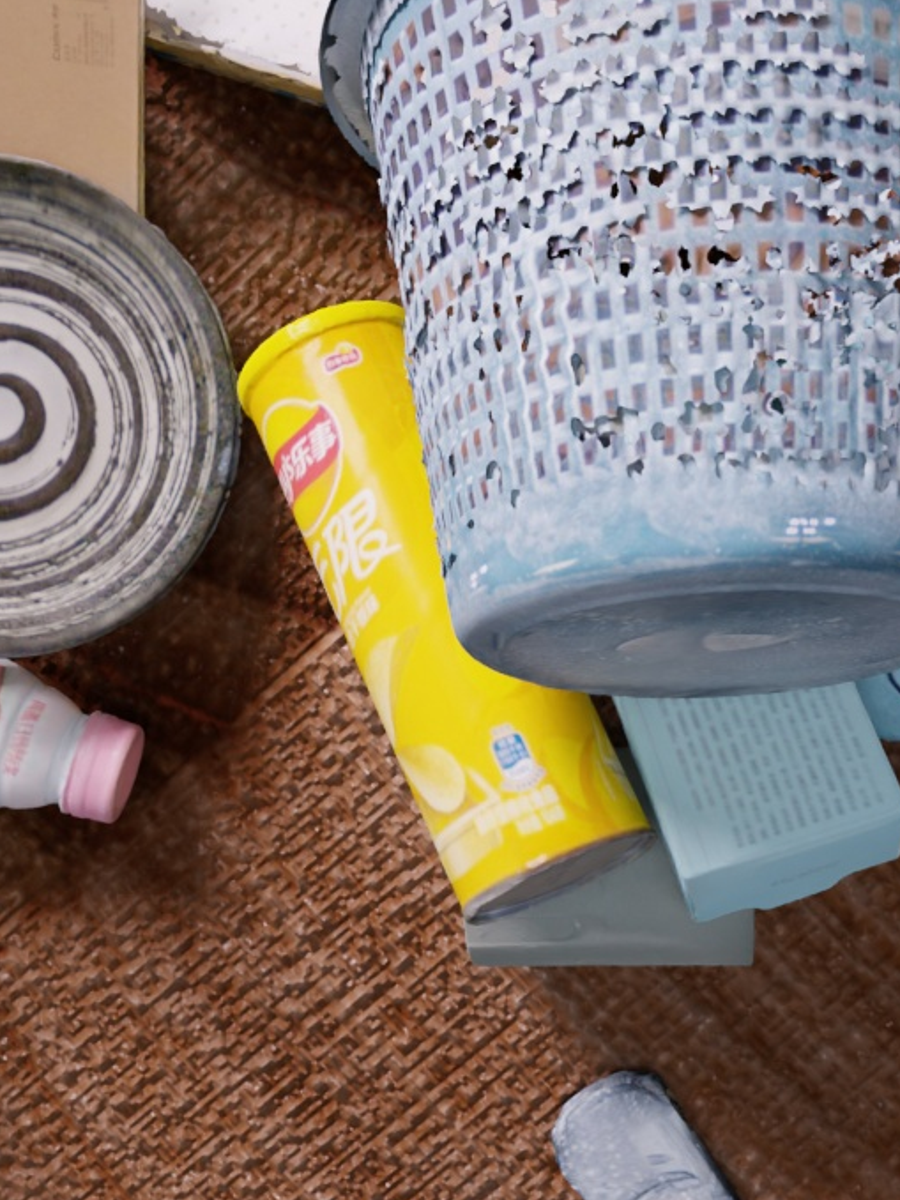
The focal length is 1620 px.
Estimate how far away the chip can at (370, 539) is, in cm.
56.2
